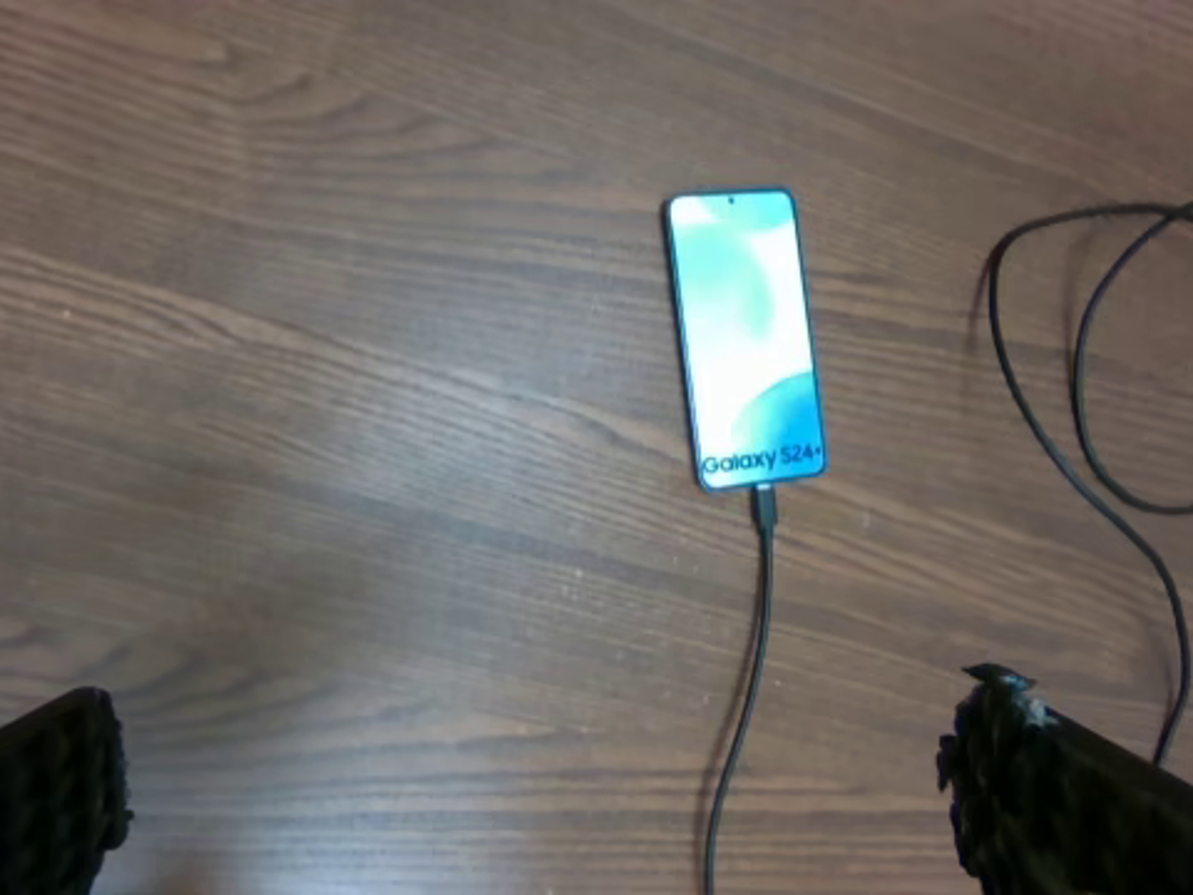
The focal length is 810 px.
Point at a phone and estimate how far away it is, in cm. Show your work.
Location: (751, 384)
Opposite edges: (727, 190), (764, 484)
Apparent span = √((764 - 727)² + (484 - 190)²) = 296 px
True span ≈ 15.7 cm
Distance from the camera = focal length × true span / apparent span = 810 × 15.7 / 296 = 43.0 cm
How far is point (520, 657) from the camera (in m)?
0.408
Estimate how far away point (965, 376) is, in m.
0.469
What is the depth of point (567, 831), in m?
0.412
